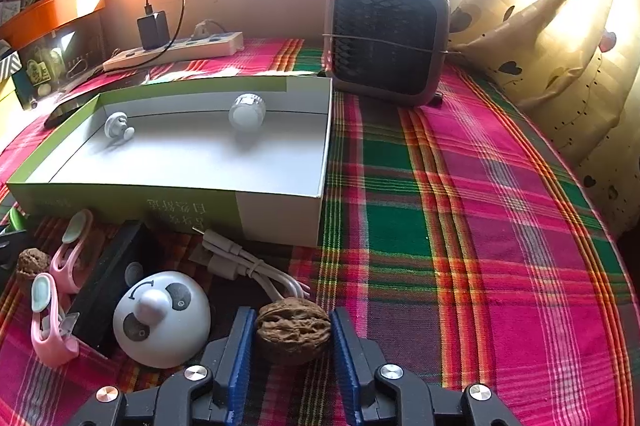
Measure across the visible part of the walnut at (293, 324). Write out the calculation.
Physical size: about 2.6 cm
Opposite edges: (293, 297), (293, 365)
Size in pixels = 365 - 297 = 68 px
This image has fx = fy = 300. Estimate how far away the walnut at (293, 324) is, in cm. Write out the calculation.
Depth = focal length * physical size / size in pixels = 300 * 2.6 / 68 = 11.5 cm
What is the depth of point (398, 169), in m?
0.197
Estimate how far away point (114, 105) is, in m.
0.249
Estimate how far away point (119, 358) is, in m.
0.115
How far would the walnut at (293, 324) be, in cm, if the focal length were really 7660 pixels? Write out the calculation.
Depth = focal length * physical size / size in pixels = 7660 * 2.6 / 68 = 292.9 cm
